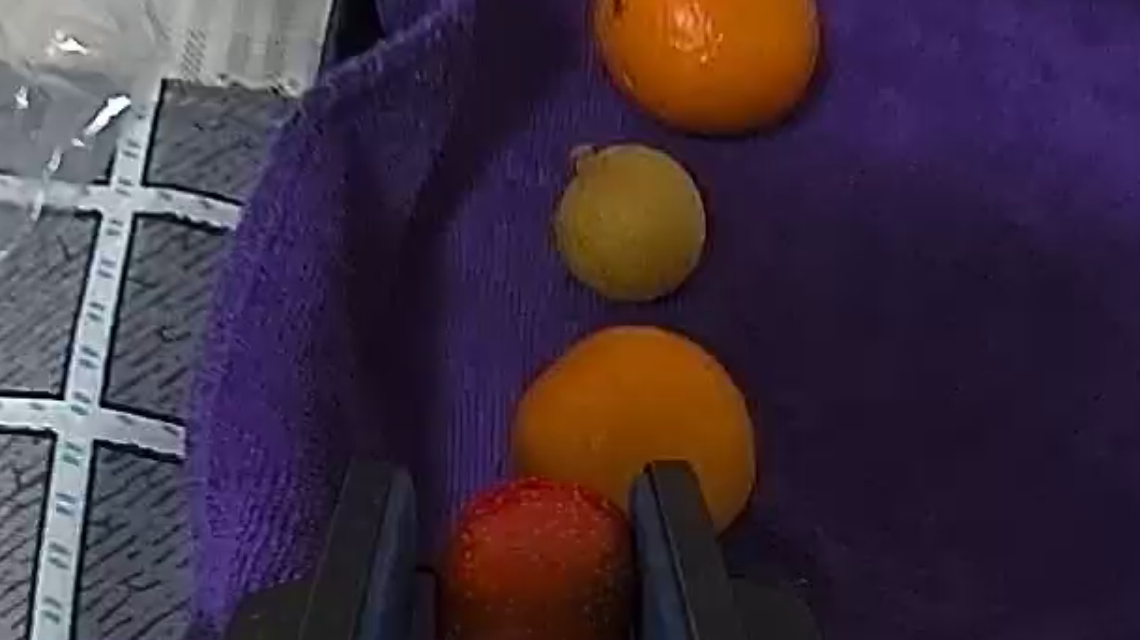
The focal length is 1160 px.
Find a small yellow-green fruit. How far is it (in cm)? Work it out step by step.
Pixel: (631, 219)
Endpoints: (553, 223), (704, 223)
Apparent size = 704 - 553 = 151 px
Physical size ≈ 2.4 cm
Depth = focal length · physical size / apparent size = 1160 · 2.4 / 151 = 18.4 cm
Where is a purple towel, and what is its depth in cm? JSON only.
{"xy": [1006, 251], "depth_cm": 21.5}
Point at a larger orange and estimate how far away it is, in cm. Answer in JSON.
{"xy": [706, 23], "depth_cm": 19.5}
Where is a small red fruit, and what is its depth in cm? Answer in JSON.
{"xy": [532, 584], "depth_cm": 10.9}
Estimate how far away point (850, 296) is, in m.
0.202
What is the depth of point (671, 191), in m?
0.182
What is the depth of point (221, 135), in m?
0.193
